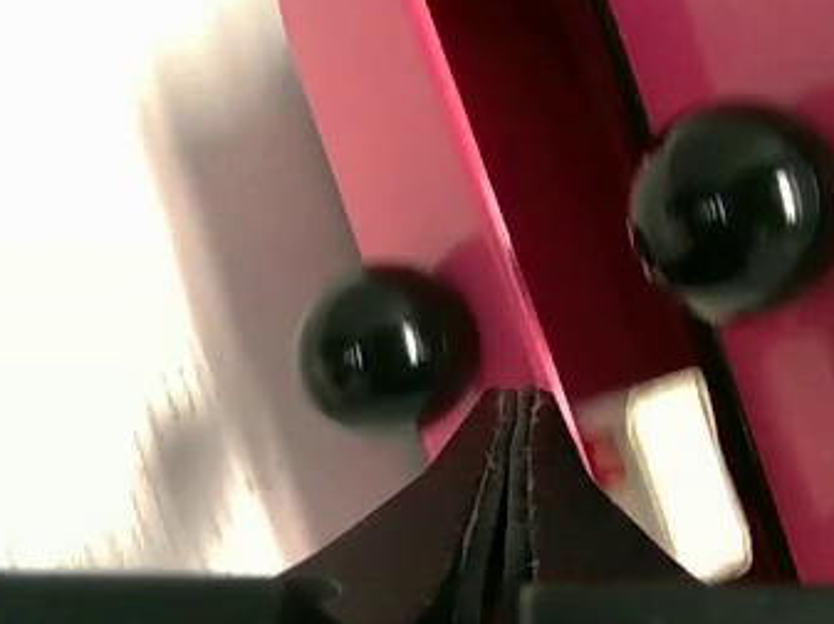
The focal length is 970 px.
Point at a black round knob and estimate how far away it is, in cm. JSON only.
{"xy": [738, 194], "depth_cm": 12.2}
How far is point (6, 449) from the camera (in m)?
0.21
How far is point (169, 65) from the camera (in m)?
0.25
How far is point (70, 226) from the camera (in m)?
0.23
